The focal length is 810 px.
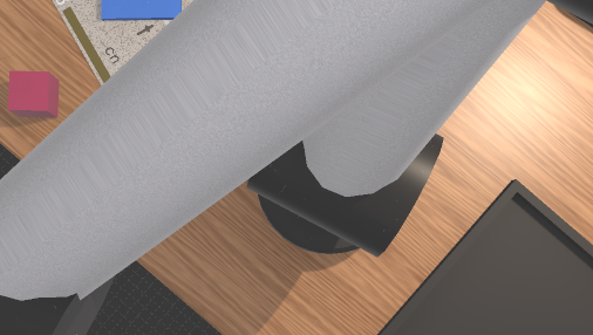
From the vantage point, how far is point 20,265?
36.3cm

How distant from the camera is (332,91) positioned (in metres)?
0.299

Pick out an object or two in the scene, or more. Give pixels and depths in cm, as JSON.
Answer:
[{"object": "block", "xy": [33, 94], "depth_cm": 66.1}]

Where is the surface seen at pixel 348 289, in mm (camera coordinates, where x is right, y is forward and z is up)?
(44, 684, -104)

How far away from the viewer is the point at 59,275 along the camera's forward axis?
1.195ft

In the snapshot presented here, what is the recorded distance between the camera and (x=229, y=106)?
0.302 metres

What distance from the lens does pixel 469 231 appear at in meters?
0.685

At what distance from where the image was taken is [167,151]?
317 millimetres

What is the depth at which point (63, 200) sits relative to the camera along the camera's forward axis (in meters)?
0.342

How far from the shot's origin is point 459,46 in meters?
0.332
